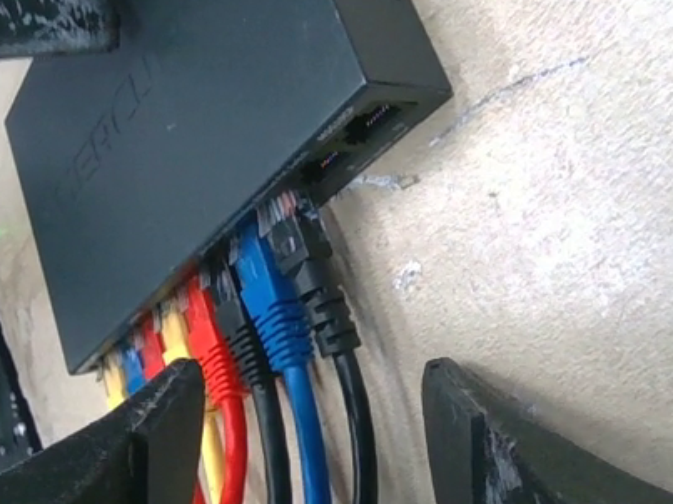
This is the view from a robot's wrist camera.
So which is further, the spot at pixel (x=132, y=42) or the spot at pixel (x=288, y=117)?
The spot at pixel (x=132, y=42)
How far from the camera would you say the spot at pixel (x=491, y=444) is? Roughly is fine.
4 in
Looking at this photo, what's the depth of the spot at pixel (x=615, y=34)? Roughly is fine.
5 in
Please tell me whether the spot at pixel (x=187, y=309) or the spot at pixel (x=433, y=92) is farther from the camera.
The spot at pixel (x=187, y=309)
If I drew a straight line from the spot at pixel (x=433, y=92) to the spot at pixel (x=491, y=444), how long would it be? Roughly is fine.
3 in
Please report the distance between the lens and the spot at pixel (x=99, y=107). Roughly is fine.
8 in
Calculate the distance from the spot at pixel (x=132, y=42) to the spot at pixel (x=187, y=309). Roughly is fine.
3 in
